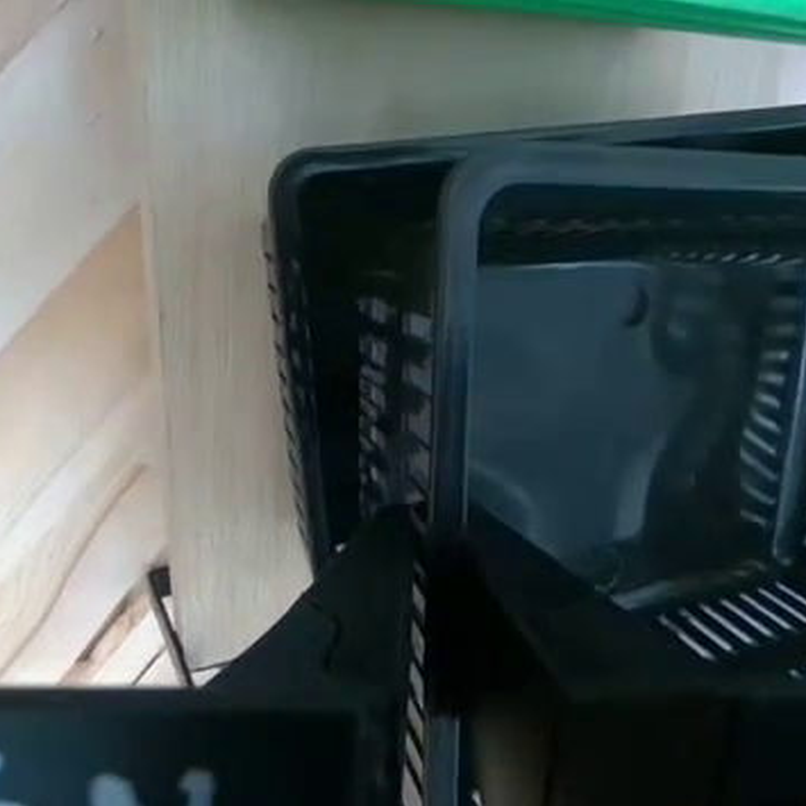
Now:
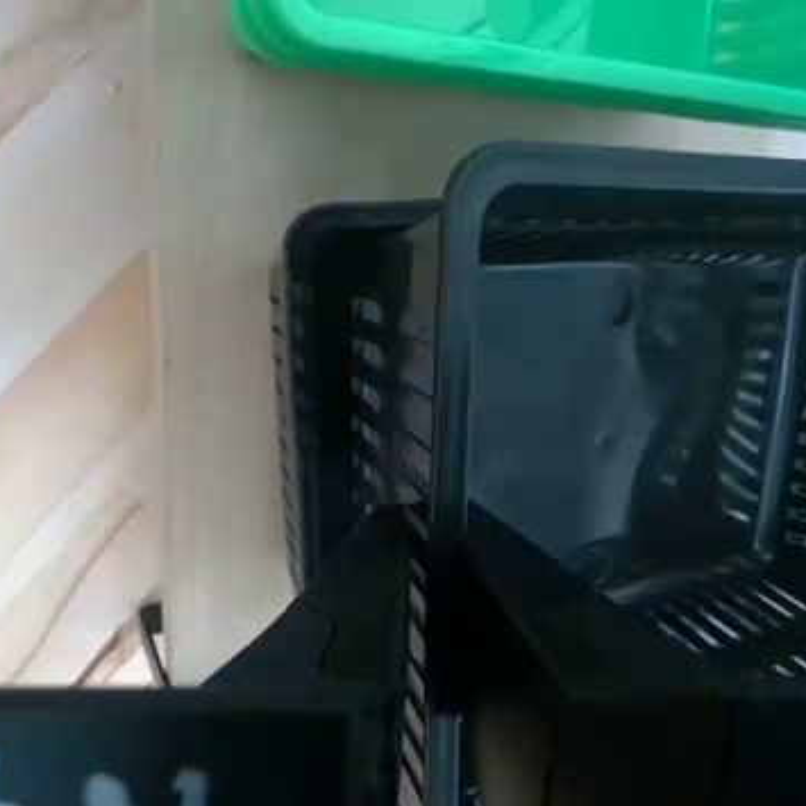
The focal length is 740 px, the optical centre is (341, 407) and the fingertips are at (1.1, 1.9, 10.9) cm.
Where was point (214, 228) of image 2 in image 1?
[206, 172]
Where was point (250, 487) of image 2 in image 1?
[255, 446]
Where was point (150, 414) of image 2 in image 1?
[150, 375]
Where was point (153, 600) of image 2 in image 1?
[161, 563]
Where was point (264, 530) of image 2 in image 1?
[272, 490]
